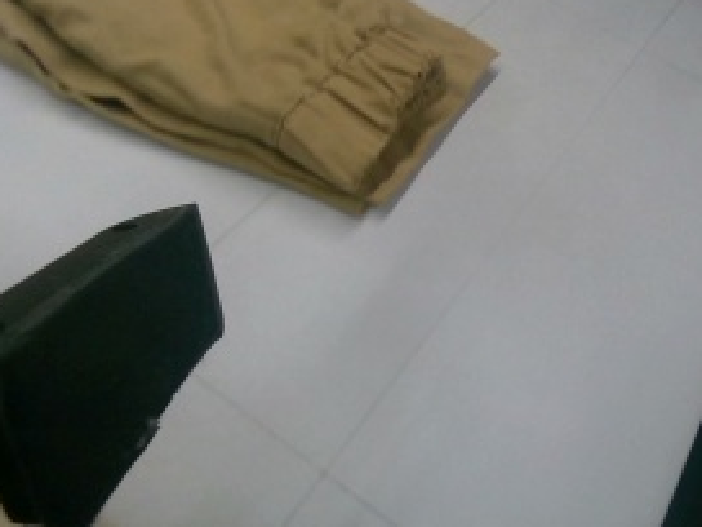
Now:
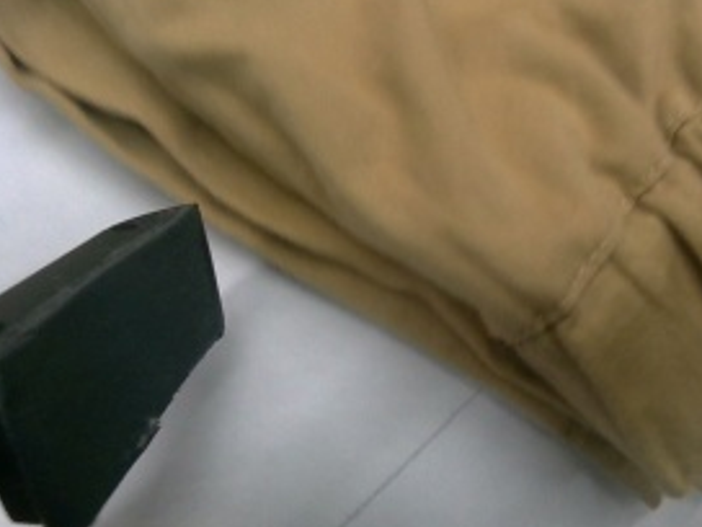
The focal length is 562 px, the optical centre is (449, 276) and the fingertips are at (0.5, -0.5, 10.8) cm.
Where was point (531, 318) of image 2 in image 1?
[273, 124]
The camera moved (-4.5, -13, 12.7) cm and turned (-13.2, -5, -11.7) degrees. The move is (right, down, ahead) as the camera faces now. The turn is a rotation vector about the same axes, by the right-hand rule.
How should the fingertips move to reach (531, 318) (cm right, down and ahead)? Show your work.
Same point in image 1: (273, 124)
Lens distortion: small
With the camera's turn undone = (273, 124) rotated by (13.2, 5, 11.7) degrees = (361, -53)
Parallax in y = -53 - 318 = -371 px
Pixels from centre = -53 - 276 = -329 px
Depth = (focal length · move down - pixels from centre · move ahead) / parallax = (562 · (-13) - (-329) · 12.7) / (-371) = (-7306 - (-4178.3)) / (-371) = -3127.7 / (-371) = 8.4 cm
Right of the camera = (x - centre x) · depth / focal length = (531 - 449) · 8.4 / 562 = 1.2 cm
Down from the camera = (y - centre y) · depth / focal length = (318 - 276) · 8.4 / 562 = 0.6 cm
From the fingertips = (right, down, depth) - fingertips = (1.2, 0.6, 8.4) - (0.5, -0.5, 10.8) = (0.7, 1.1, -2.4) cm
Would closing now pinch that exact spot? maybe
